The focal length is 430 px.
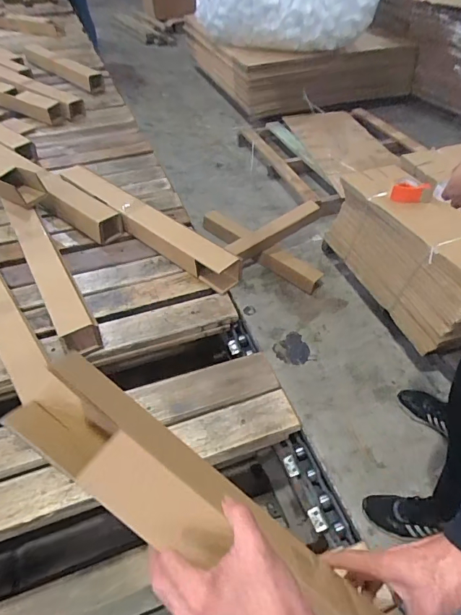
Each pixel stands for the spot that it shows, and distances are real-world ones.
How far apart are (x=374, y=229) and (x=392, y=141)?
3.864 feet

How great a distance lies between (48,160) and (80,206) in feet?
1.50

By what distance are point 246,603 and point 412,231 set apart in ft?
4.60

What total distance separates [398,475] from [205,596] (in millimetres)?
1149

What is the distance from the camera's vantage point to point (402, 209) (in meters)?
1.51

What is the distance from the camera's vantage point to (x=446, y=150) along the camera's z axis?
1740 mm

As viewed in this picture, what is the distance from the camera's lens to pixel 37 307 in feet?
3.26

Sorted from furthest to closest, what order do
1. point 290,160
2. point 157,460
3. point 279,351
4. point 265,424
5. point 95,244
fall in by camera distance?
point 290,160
point 279,351
point 95,244
point 265,424
point 157,460

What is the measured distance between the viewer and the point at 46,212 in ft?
4.13

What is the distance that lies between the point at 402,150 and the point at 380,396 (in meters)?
1.66

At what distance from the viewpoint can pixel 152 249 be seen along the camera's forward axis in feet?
3.79

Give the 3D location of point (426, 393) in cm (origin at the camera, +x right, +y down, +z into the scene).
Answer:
(67.5, 29.5, 146.3)

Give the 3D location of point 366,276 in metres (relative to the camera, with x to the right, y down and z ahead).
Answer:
(0.531, -0.123, 1.657)

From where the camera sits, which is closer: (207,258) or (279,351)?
(207,258)

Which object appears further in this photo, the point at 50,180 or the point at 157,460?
the point at 50,180

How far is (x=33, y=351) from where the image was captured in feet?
2.77

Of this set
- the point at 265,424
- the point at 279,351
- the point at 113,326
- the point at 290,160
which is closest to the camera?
the point at 265,424

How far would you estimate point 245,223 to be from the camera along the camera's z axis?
2.29 metres

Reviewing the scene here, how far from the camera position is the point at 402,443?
1378 mm

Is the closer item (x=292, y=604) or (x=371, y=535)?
(x=292, y=604)

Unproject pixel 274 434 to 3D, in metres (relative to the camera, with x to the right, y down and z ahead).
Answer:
(0.082, 0.239, 0.801)

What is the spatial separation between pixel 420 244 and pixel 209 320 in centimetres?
87.8

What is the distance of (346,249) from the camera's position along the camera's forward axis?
1.74 m
